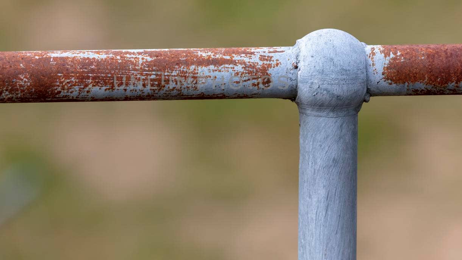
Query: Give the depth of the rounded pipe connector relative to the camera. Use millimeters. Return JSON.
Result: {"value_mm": 689}
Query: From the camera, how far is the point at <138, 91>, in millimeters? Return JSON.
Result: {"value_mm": 686}
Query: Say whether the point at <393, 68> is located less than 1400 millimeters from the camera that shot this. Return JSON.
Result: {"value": true}
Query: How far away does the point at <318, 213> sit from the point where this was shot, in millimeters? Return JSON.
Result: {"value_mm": 723}
